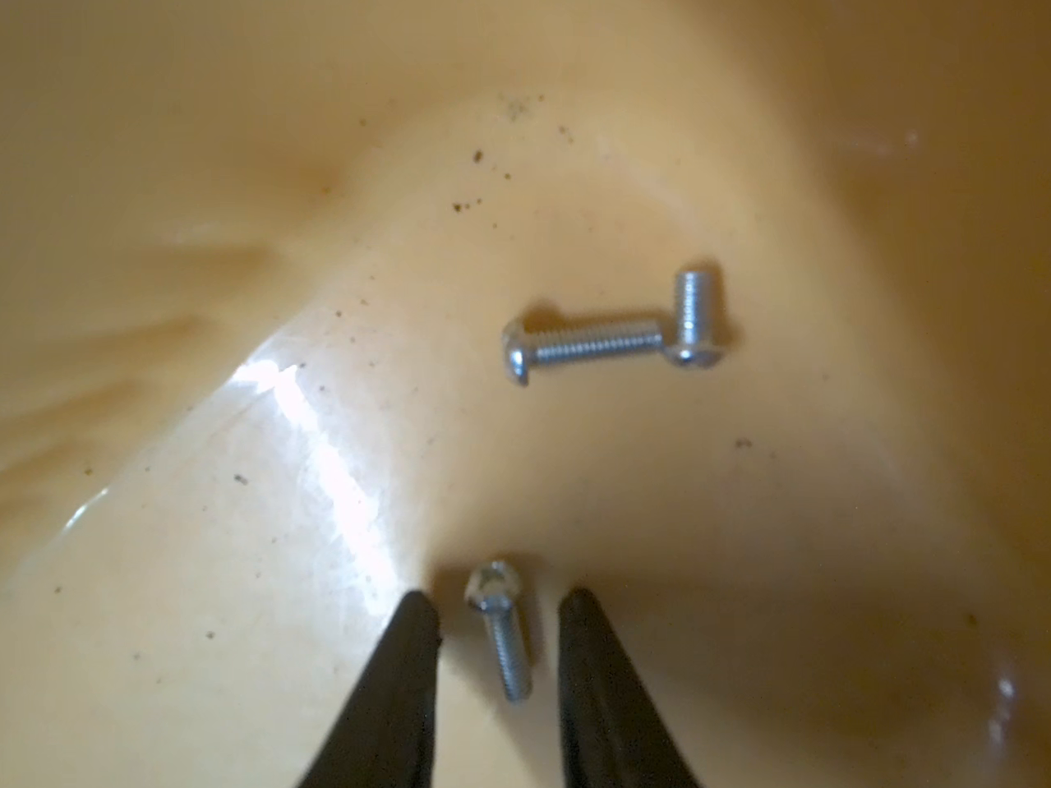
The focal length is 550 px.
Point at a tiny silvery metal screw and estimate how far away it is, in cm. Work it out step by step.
Pixel: (492, 583)
Endpoints: (491, 562), (503, 687)
Size in the image = sqrt((503 - 491)^2 + (687 - 562)^2) = 126 px
True size: about 2.0 cm
Depth = focal length * true size / size in the image = 550 * 2.0 / 126 = 8.7 cm
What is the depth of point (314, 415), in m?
0.090
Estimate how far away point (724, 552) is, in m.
0.086
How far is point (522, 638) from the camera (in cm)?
9.3
